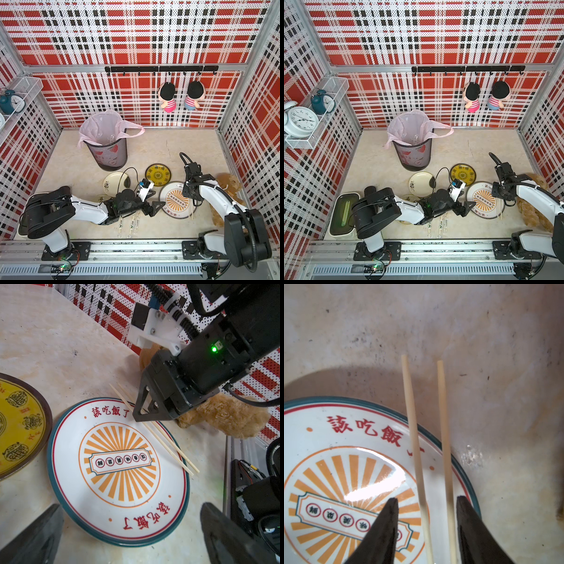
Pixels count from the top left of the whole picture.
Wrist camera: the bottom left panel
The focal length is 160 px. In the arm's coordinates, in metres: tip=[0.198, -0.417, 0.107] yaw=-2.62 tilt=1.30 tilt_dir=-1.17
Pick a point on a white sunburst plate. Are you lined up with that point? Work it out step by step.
White sunburst plate: at (69, 468)
Where the gripper would land if lowered vertically: (97, 540)
Offset right in the picture ≈ -0.041 m
Offset up in the picture ≈ 0.063 m
Picture right, in the arm's axes = (cos(yaw), sin(yaw)) = (cos(-2.62), sin(-2.62)) = (-0.867, -0.498)
Picture up, in the arm's axes = (-sin(yaw), cos(yaw)) = (0.498, -0.867)
Move = offset right · picture right + offset up · picture up = -0.041 · (-0.867, -0.498) + 0.063 · (0.498, -0.867) = (0.067, -0.034) m
Goal = tip + move = (0.198, -0.417) + (0.067, -0.034) = (0.265, -0.451) m
Distance to move = √(0.067² + (-0.034)²) = 0.075 m
Lined up (within 0.02 m)? 0.075 ≥ 0.02, so no
